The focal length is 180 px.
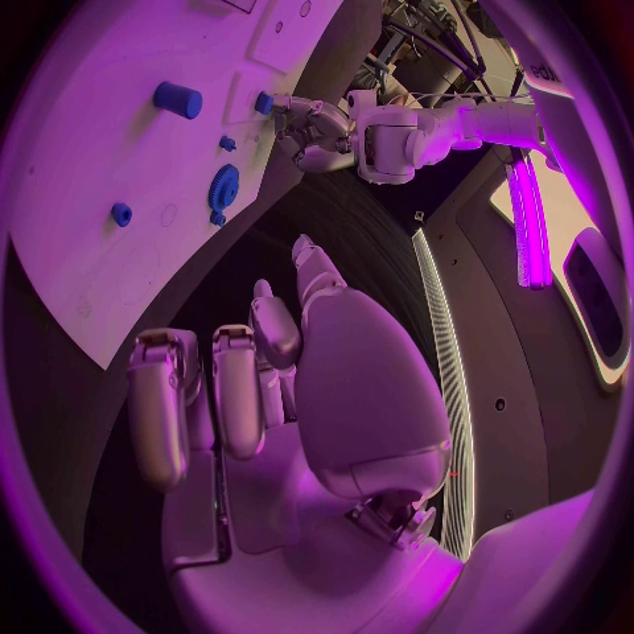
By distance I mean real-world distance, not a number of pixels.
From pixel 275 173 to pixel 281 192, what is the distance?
0.158 m

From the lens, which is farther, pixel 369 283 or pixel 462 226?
pixel 462 226

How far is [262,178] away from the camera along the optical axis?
0.344 m

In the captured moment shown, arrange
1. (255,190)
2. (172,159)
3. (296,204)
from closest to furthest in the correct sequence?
(172,159) → (255,190) → (296,204)

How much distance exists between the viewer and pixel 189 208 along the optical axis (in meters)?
0.178

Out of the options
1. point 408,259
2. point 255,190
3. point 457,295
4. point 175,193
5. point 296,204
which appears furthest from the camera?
point 408,259

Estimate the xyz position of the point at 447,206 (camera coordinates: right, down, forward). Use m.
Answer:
(2.056, -1.347, 2.050)

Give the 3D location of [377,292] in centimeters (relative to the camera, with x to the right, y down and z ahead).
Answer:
(45.0, -13.6, 117.8)

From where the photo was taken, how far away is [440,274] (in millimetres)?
1800

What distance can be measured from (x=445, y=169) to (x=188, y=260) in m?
3.228

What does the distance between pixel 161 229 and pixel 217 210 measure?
9.5cm

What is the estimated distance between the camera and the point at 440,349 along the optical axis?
4.654 feet

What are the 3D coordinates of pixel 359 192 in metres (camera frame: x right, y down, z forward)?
(0.646, -1.352, 2.131)

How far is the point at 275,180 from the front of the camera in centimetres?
43.1

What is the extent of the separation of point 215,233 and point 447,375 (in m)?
1.732

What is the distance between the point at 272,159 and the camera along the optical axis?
1.092 ft

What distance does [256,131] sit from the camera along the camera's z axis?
8.30 inches

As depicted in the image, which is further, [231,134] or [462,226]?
[462,226]

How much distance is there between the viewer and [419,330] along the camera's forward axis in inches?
53.03

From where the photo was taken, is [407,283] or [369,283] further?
[407,283]

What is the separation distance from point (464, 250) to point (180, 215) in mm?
2418

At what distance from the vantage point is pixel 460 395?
3.502 ft

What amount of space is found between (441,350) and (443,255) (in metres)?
1.086
